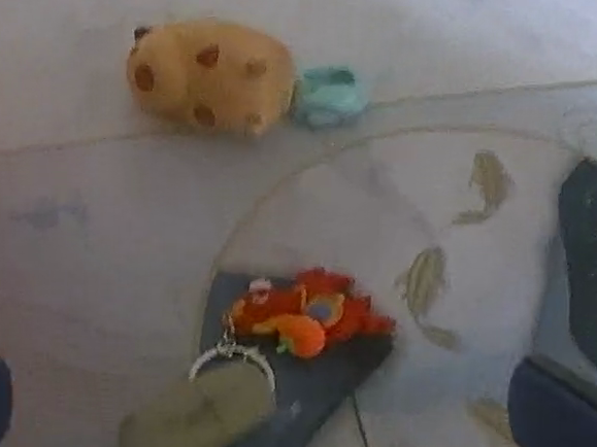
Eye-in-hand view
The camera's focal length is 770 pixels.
Which half, bottom or top, does the tan spotted plush toy near [203, 77] occupy after the frame is given a three-quarter turn anticlockwise? Answer in JSON. -> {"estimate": "top"}
In photo terms, if a rope tied to the tan spotted plush toy near [203, 77] is pulled leftwards, does the tan spotted plush toy near [203, 77] move away from the centre or toward the centre? Answer in JSON. -> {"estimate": "away from the centre"}
